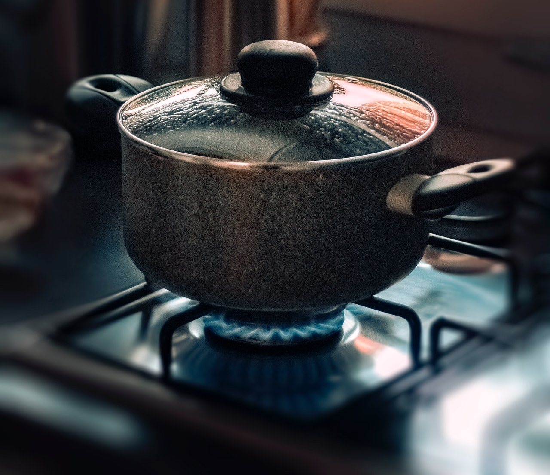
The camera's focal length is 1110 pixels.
Side to side, the width of the saucepan is about 17.1 cm.
Along its longest axis, the pot rim measures 18.9 cm.
End to end, the glass lid at pixel (278, 114) spans about 20.6 cm.
The maximum extent of the burner cap at pixel (273, 326) is roughly 9.4 cm.
